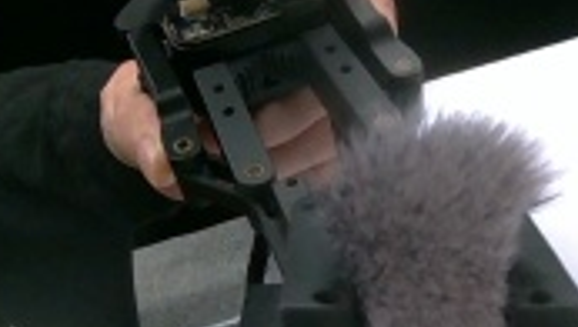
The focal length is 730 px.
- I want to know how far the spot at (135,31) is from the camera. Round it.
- 9 inches.
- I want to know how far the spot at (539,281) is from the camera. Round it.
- 3 inches.
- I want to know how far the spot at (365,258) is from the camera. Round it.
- 3 inches.
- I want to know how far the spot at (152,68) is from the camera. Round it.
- 8 inches.
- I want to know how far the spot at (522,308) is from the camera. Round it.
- 3 inches.
